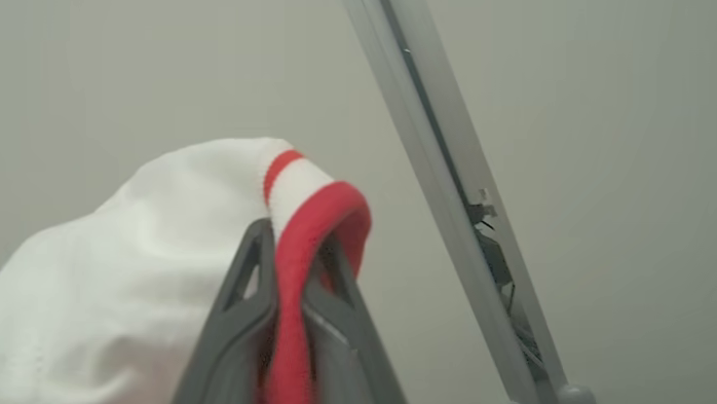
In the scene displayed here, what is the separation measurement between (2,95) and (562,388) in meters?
0.80

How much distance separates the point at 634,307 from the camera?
0.60 m

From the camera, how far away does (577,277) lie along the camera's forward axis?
59.8cm

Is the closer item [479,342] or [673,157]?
[673,157]

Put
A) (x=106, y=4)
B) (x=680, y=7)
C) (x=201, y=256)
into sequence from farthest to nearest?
(x=106, y=4) > (x=680, y=7) > (x=201, y=256)

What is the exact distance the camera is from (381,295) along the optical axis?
635 mm

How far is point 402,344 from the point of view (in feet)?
2.13

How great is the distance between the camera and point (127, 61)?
23.01 inches

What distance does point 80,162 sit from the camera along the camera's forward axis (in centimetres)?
63.8

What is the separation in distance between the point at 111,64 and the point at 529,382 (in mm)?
635

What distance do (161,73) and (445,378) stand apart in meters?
0.51

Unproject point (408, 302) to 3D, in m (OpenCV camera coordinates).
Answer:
(0.056, 0.118, 0.634)

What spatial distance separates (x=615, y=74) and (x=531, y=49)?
81mm

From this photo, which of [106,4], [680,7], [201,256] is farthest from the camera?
[106,4]

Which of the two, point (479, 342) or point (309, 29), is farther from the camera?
point (479, 342)

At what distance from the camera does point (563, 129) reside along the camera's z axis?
54.6 cm

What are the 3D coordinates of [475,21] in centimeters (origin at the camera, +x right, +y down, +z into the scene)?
(11.8, -18.6, 52.5)

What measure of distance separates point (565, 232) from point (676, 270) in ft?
0.36

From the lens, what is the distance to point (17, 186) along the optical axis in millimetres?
662

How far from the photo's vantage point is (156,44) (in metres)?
0.57

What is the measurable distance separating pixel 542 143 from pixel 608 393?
0.30 meters

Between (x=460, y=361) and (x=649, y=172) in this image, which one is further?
(x=460, y=361)

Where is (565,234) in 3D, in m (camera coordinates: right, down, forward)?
(0.217, 0.033, 0.585)
